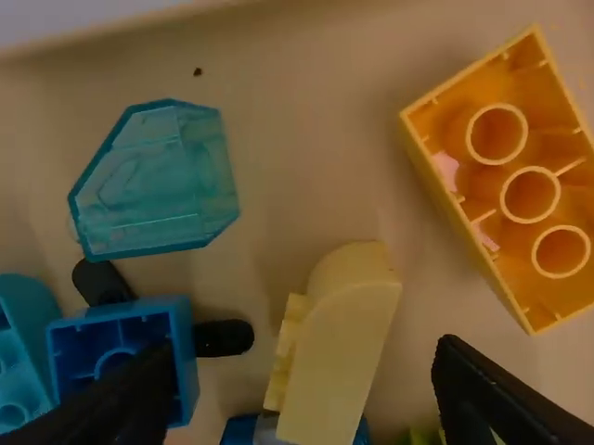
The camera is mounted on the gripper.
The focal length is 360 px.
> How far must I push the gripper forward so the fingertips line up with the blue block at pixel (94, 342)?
1.1 centimetres.
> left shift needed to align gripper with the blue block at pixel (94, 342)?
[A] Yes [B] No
[A] Yes
